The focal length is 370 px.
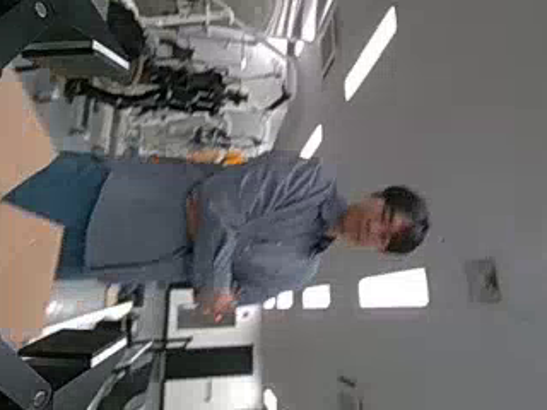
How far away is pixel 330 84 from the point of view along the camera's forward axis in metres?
5.225

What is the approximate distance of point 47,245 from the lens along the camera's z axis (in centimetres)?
42.3

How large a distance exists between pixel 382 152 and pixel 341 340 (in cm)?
234.9

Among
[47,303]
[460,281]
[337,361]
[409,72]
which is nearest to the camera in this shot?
[47,303]

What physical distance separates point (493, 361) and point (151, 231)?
2.114 m

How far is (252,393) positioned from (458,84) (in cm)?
903.1

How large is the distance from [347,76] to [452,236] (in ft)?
9.234

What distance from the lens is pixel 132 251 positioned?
2.777ft

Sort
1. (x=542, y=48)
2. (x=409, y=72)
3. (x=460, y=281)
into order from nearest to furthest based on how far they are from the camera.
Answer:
(x=542, y=48) → (x=460, y=281) → (x=409, y=72)

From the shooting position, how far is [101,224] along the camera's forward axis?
2.678ft

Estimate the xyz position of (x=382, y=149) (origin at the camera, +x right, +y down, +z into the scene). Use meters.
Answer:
(1.077, -0.551, 3.585)

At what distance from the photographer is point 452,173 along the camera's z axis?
2.483 metres

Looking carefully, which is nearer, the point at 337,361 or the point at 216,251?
the point at 216,251

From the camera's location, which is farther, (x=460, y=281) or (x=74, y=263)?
(x=460, y=281)

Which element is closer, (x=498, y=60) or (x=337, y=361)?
(x=498, y=60)

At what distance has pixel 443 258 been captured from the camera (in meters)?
2.528

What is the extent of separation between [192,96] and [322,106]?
2865mm

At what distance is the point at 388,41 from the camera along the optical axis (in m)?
3.516

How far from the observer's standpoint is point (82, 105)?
127.34 inches

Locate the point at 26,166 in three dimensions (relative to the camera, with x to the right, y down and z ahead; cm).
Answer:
(-25.0, -3.9, 39.4)

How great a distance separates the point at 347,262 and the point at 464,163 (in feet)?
7.388

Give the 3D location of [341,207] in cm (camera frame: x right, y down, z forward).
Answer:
(17.7, 0.7, 95.5)

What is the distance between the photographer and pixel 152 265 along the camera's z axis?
873 mm
